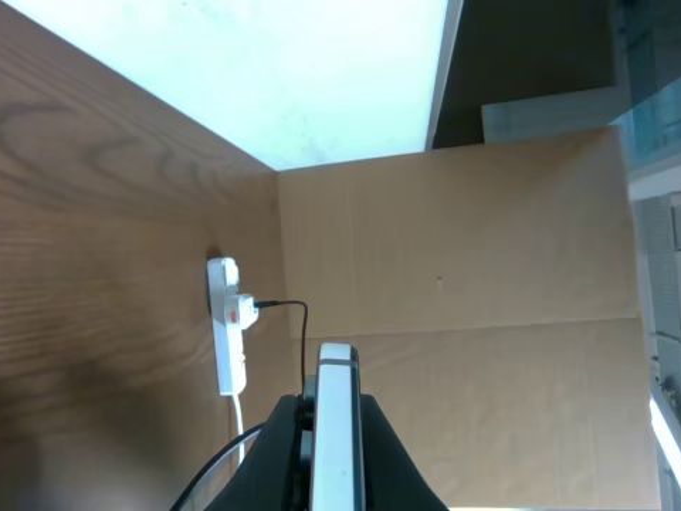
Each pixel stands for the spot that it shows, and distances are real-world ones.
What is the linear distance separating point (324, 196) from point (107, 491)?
788mm

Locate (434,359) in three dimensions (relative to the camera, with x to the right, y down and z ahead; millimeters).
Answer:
(213, 236, 1049)

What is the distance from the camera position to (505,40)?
808mm

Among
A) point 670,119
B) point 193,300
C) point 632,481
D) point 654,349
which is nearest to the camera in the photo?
point 193,300

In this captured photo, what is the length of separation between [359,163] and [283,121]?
0.402 metres

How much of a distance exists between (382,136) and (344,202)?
242mm

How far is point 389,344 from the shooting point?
1.068m

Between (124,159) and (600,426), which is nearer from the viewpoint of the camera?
(124,159)

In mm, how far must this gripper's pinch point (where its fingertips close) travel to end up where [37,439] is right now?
362

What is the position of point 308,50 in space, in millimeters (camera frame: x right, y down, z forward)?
(-33, -209, 468)

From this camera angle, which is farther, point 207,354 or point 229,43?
point 207,354

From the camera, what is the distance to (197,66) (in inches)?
19.17

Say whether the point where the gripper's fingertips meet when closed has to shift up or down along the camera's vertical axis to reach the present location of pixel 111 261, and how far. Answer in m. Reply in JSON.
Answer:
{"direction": "up", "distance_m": 0.027}

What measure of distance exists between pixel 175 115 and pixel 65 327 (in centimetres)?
35.2

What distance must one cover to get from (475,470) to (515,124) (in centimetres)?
77.5

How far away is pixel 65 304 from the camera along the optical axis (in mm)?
394

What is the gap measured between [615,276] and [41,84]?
3.409 feet

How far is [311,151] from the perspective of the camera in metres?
0.951

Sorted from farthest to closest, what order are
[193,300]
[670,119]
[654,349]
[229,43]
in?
[654,349], [670,119], [193,300], [229,43]

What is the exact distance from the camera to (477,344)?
3.387ft

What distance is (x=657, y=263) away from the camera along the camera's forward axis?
3.068 m

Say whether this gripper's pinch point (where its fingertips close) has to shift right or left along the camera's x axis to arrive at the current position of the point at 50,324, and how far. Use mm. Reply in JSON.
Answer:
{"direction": "left", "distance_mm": 238}

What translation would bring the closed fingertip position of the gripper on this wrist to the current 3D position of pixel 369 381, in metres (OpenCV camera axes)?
(0.070, 0.258, 0.980)

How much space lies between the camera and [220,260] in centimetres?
68.9

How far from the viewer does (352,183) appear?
1087mm

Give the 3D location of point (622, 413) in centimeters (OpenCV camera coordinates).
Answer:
(59.1, 33.3, 97.4)

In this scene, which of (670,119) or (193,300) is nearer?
(193,300)
